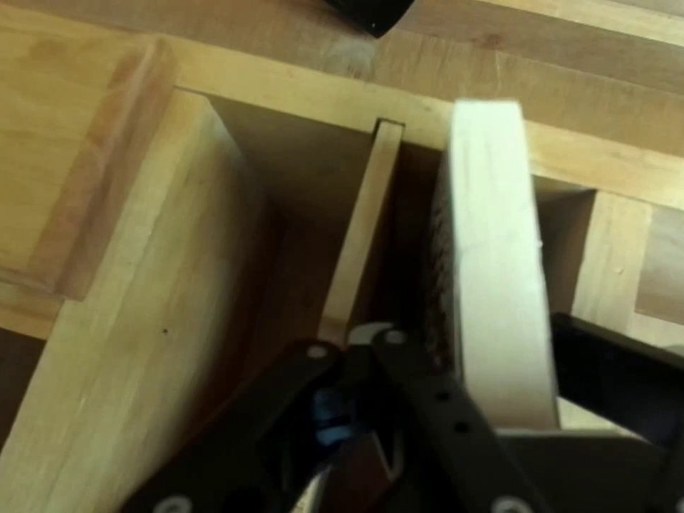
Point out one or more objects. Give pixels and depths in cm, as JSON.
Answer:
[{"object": "thin wooden divider", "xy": [365, 220], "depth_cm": 16.1}, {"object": "pale-edged rectangular slab", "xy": [500, 263], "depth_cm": 11.9}]

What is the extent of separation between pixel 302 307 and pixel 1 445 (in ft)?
0.572

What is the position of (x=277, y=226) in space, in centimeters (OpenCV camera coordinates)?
(-3.5, -1.7, 28.8)

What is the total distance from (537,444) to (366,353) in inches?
1.86

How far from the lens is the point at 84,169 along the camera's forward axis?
15.2 centimetres

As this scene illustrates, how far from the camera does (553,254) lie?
0.596 feet

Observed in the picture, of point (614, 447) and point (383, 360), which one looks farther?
point (383, 360)

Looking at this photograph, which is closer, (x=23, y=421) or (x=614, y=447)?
(x=614, y=447)

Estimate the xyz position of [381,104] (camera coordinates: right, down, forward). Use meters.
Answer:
(0.013, -0.050, 0.170)

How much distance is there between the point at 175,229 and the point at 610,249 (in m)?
0.140

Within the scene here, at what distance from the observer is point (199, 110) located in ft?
0.579

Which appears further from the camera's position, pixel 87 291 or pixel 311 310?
pixel 311 310

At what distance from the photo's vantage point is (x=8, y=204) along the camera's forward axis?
15.0 cm

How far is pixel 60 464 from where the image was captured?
0.495ft

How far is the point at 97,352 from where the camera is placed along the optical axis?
157 mm

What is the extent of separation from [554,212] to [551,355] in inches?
3.05

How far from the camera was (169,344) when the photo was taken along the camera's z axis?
0.648 ft

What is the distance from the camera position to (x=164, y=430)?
0.694 ft
